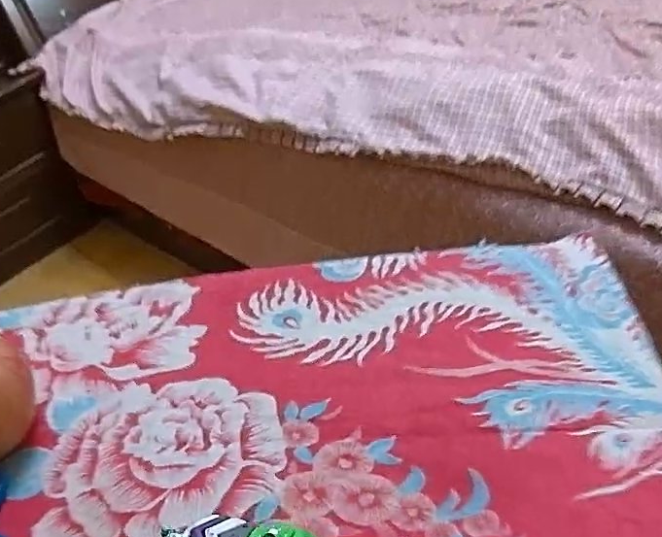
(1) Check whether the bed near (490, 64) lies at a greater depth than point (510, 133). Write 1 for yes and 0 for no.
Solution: 1
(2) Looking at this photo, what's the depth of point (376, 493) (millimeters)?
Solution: 218 mm.
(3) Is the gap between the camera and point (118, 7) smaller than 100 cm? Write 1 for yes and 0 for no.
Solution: 0
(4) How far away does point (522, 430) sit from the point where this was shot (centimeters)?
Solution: 23.3 cm.
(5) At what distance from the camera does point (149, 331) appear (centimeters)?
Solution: 32.5 cm.
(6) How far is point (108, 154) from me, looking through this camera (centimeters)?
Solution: 130.4 cm.
